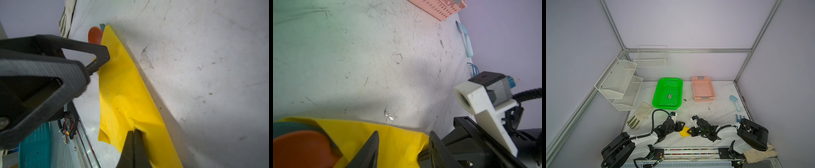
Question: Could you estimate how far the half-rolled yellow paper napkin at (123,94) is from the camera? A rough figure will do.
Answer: I'd estimate 10 centimetres.

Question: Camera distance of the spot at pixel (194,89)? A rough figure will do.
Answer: It's about 7 centimetres away.

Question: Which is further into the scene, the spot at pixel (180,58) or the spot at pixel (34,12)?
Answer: It would be the spot at pixel (34,12).

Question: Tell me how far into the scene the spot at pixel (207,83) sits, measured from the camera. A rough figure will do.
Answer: Roughly 7 centimetres.

